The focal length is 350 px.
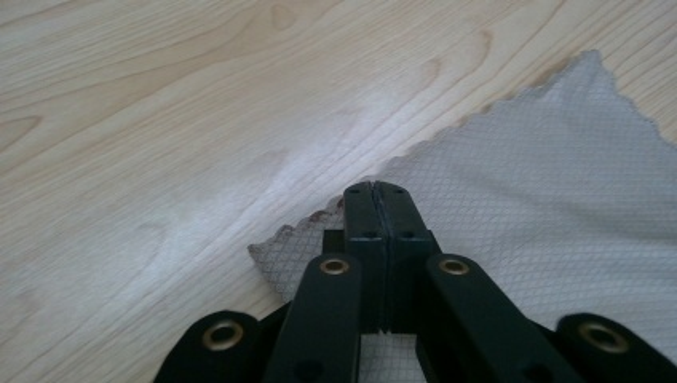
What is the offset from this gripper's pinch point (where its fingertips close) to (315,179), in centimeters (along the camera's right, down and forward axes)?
(-1.8, -1.2, 1.9)

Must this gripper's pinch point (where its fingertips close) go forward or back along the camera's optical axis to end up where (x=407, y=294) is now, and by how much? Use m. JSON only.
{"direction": "back", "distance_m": 0.035}

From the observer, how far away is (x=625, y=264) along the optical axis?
13.1 cm

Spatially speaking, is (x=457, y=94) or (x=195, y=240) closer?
(x=195, y=240)

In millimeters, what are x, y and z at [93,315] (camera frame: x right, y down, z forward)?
(-78, 39, 109)

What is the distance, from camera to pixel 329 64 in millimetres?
152

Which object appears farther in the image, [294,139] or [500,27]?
[500,27]

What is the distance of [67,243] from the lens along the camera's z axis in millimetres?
115

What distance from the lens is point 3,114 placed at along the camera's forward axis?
0.422 ft

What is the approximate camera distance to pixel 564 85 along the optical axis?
0.159 m

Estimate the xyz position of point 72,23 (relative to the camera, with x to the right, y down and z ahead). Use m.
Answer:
(-0.113, -0.072, 0.146)

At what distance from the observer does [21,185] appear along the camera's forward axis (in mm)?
120

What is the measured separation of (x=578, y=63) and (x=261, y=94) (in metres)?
0.149

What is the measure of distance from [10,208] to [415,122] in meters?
0.151

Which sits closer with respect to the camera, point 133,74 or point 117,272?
point 117,272

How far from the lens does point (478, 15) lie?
0.561 feet

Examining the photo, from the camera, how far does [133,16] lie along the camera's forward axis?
150 mm

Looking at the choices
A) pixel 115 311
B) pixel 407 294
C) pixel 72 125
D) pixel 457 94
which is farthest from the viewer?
pixel 457 94

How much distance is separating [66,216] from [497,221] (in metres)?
0.148

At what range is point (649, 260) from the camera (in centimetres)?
13.2

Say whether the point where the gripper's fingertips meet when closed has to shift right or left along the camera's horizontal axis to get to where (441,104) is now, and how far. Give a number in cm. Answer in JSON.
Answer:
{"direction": "right", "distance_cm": 3.5}

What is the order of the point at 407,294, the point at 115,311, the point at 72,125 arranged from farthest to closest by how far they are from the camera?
1. the point at 72,125
2. the point at 115,311
3. the point at 407,294

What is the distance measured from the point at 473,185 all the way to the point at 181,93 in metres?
0.119

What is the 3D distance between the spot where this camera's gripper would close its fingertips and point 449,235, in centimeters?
2.8

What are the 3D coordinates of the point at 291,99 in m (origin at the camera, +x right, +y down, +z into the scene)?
(-0.020, -0.038, 0.144)

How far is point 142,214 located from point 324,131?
0.073 m

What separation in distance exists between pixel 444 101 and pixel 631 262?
0.096 metres
